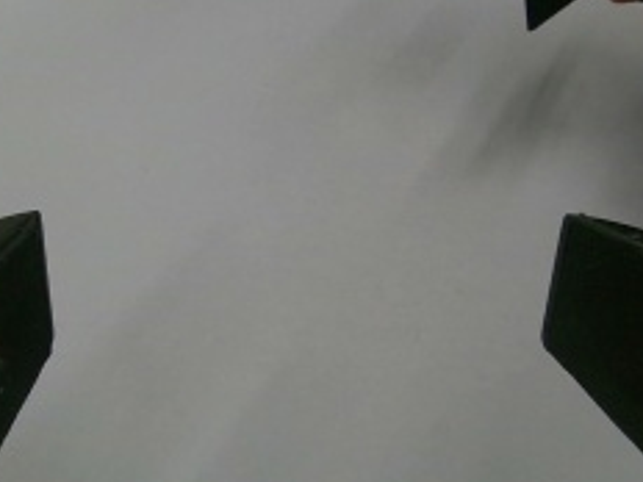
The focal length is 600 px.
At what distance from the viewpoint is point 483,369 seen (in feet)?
0.798

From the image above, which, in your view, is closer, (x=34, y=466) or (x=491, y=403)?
(x=34, y=466)

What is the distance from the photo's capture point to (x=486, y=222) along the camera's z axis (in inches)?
11.45

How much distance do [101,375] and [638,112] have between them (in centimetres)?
32.9

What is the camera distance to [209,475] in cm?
19.3

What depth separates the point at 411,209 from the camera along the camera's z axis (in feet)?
0.931

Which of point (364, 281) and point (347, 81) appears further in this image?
point (347, 81)

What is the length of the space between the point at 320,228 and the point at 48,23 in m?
0.184

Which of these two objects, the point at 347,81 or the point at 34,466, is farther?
the point at 347,81

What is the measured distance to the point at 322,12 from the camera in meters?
0.362

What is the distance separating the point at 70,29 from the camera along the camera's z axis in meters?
0.302

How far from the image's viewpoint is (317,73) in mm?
327

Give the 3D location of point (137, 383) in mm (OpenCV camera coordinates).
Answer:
(-65, 50, 204)

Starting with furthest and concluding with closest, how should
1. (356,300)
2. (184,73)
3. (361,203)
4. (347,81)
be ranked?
1. (347,81)
2. (184,73)
3. (361,203)
4. (356,300)

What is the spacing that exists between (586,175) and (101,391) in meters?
0.259

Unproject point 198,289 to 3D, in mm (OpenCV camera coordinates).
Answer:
(-49, 19, 231)

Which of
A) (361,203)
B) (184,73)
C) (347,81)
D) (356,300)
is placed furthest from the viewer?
(347,81)

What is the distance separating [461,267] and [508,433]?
72 mm

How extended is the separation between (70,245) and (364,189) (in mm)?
134

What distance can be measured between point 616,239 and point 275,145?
8.31 inches

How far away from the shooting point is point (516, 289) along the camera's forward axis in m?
0.271

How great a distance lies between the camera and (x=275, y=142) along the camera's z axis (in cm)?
28.9

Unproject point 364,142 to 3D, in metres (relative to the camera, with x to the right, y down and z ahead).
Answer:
(0.020, -0.049, 0.303)
